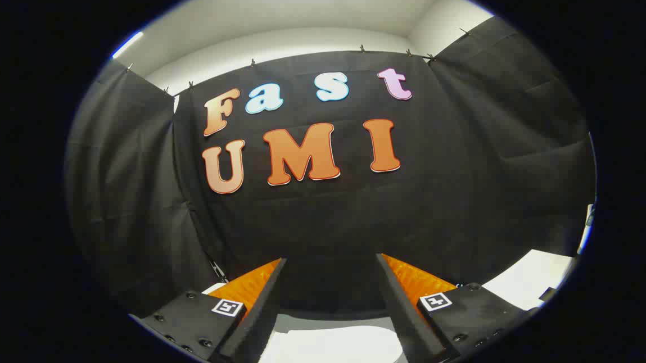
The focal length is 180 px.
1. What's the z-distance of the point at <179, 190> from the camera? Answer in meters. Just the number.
0.928
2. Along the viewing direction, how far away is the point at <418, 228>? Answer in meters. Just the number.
0.918
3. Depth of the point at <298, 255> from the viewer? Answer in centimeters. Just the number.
95.1
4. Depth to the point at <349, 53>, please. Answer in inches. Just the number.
41.9
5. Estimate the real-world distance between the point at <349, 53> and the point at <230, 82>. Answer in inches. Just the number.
36.9
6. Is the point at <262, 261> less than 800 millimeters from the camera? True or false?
False.
